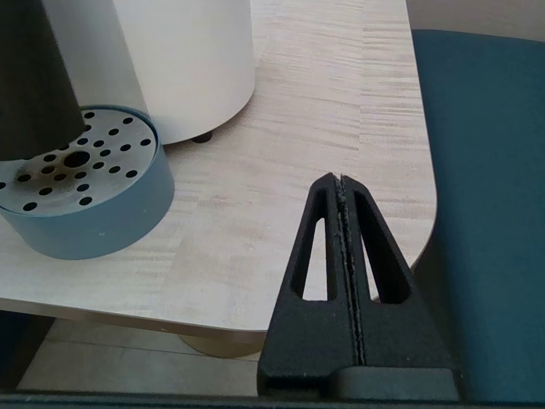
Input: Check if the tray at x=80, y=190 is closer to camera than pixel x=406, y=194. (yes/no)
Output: Yes.
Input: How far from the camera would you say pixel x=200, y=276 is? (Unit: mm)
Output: 263
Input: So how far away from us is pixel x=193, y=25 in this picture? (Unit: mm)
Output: 288
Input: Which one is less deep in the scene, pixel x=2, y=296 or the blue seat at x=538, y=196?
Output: pixel x=2, y=296
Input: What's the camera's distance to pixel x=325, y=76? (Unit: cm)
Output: 42.7
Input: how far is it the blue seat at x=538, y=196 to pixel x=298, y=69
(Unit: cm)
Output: 51.5
